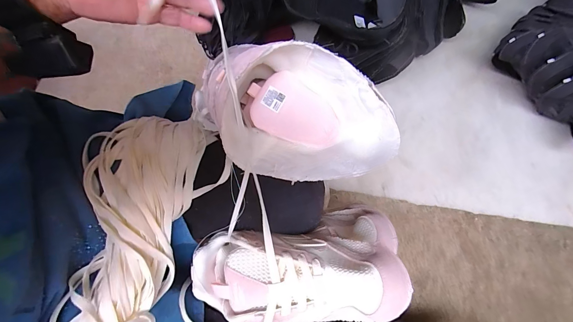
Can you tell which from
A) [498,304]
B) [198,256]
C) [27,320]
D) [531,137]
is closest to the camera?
[27,320]

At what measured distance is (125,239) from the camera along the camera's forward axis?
0.292m

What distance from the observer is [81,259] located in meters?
0.300

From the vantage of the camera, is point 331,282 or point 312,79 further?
point 312,79

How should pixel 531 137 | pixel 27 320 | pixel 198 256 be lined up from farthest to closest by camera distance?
1. pixel 531 137
2. pixel 198 256
3. pixel 27 320

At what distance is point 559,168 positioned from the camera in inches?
28.54

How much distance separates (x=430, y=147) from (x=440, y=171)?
6.7 cm

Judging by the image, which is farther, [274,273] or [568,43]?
[568,43]

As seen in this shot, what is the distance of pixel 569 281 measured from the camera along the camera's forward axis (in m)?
0.685

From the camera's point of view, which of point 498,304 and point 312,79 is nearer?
point 312,79

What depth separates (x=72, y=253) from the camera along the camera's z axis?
0.946 ft

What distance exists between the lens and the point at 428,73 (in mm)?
774

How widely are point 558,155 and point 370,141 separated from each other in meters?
0.718

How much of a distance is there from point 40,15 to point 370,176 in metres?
0.641

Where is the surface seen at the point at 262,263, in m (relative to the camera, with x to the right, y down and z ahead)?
(-0.024, 0.103, 0.286)

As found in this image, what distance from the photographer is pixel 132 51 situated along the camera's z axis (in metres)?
0.801

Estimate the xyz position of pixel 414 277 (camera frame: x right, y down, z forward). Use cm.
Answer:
(29.0, 26.4, 64.4)

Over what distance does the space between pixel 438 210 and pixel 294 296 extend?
22.36 inches

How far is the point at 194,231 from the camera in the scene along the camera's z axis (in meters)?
0.341

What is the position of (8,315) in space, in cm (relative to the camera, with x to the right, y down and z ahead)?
(-21.2, 11.8, 21.7)

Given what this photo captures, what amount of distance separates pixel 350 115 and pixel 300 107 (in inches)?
2.45

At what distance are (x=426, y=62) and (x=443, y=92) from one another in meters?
0.094

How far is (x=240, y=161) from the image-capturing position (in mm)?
338
